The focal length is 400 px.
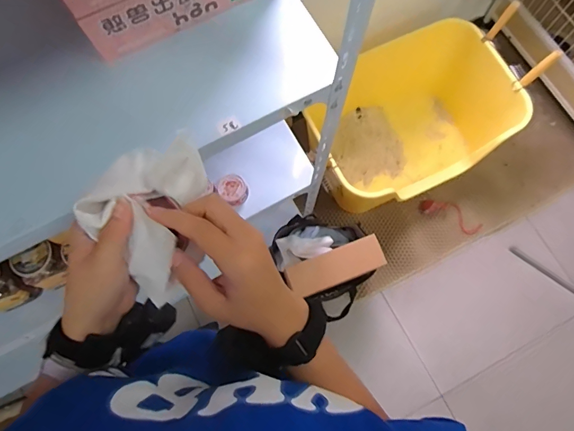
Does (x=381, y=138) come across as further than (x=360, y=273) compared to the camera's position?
Yes

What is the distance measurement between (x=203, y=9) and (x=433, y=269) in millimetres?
1146

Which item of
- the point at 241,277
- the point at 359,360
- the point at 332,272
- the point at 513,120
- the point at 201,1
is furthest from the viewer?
the point at 359,360

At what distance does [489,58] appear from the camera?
48.93 inches

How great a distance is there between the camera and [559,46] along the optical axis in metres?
1.340

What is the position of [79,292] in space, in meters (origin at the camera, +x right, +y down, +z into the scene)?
(-0.163, 0.060, 0.316)

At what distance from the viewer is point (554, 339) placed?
4.359 ft

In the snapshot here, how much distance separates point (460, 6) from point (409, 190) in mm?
662

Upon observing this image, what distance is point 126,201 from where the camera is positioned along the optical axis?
0.313 meters

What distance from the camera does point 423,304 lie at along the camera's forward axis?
1360 millimetres

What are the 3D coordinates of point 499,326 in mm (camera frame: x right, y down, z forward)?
(714, 372, 1347)

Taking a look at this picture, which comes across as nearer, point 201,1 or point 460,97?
point 201,1

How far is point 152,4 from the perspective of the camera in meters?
0.502

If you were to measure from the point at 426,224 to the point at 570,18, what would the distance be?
0.786 meters

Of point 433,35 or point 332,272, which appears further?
point 433,35

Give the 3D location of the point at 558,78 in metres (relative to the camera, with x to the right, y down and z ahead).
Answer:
(0.953, -0.478, 1.403)

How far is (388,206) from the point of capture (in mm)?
1413

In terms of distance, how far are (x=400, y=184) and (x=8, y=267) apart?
1.184 meters

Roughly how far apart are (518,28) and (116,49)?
150.3cm

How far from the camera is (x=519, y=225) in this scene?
1420 millimetres

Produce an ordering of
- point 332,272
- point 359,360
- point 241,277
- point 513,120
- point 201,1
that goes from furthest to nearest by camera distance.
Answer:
1. point 359,360
2. point 513,120
3. point 332,272
4. point 201,1
5. point 241,277

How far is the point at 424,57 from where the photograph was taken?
1419 millimetres

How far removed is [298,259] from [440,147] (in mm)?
766
